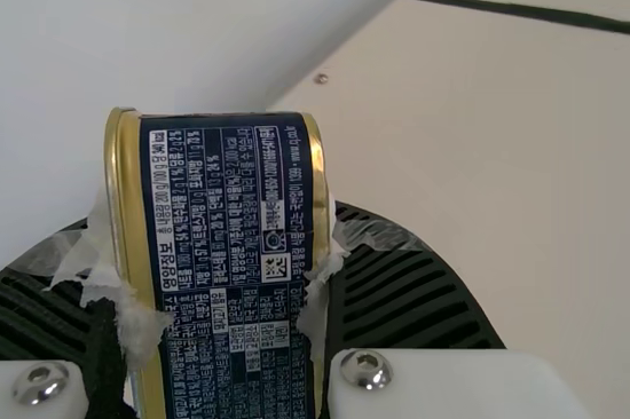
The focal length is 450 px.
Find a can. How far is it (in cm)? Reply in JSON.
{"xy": [218, 197], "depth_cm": 9.8}
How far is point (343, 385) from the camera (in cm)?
6.6
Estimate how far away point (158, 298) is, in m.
0.100
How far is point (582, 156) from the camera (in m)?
0.318
